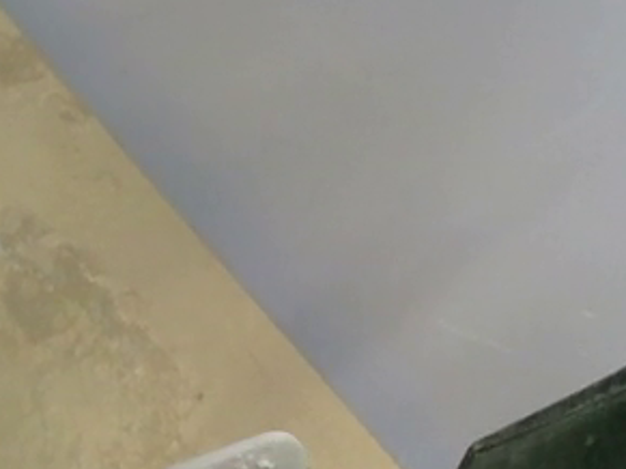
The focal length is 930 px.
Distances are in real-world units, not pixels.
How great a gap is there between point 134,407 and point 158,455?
32 millimetres

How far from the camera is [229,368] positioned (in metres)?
0.624

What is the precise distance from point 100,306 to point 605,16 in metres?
0.350

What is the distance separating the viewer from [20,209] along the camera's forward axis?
1.891 ft

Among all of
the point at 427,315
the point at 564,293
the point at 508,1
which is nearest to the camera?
the point at 508,1

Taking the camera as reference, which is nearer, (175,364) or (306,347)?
(175,364)

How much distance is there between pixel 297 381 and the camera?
0.664 m

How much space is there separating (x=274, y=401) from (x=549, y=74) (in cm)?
27.8

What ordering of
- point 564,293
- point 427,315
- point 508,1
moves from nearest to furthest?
point 508,1, point 564,293, point 427,315

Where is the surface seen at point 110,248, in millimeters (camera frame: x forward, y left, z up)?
(611, 134, -10)

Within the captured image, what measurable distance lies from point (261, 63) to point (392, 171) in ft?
0.384

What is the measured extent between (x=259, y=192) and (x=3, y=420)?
27.3 cm

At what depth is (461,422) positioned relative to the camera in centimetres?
69.2

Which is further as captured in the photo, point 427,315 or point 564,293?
point 427,315

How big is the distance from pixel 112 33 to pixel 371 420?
0.348 m

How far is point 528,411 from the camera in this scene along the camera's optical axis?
66.9 centimetres

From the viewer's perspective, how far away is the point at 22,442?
1.587ft

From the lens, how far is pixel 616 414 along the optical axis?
20.3 centimetres

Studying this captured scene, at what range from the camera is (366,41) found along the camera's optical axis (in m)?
0.621

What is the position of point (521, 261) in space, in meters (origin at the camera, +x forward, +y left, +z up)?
(0.633, -0.141, -0.019)

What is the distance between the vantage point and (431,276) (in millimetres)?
662

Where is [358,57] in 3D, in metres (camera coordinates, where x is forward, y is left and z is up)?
(0.627, -0.029, 0.115)

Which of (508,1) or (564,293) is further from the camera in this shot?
(564,293)
